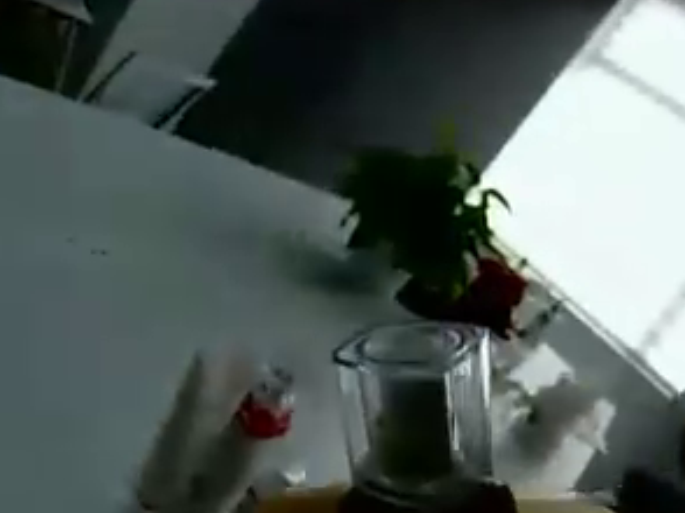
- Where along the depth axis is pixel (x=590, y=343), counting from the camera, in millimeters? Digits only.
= 2002
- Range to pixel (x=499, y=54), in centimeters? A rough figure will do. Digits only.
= 239
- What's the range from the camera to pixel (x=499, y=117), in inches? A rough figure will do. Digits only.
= 93
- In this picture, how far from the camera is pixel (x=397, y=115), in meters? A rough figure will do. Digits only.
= 2.67
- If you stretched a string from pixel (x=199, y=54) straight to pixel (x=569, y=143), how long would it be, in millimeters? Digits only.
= 2122
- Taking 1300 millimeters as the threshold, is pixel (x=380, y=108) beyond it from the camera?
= yes
